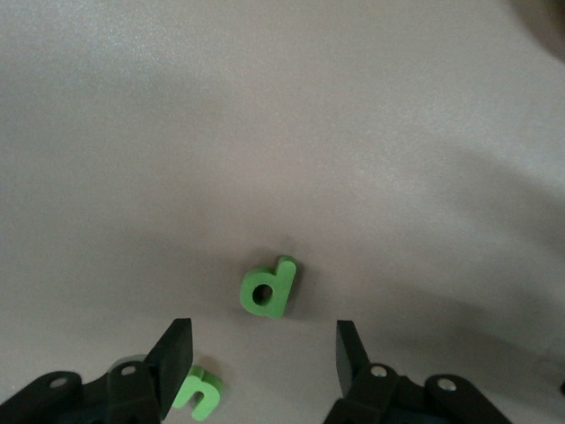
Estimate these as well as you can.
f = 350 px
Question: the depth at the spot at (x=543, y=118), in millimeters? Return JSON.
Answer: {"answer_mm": 164}

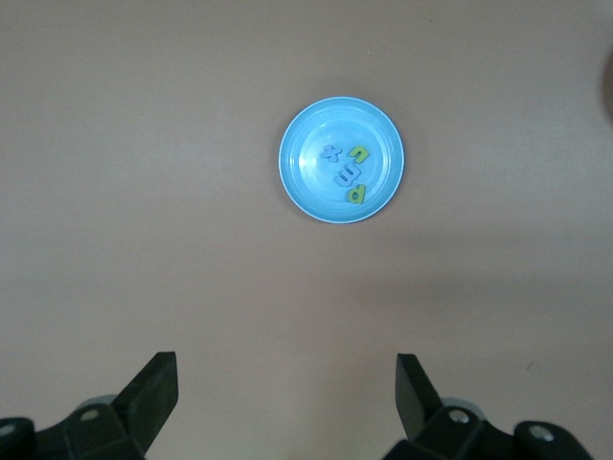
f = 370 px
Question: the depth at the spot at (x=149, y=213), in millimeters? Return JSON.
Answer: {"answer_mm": 639}

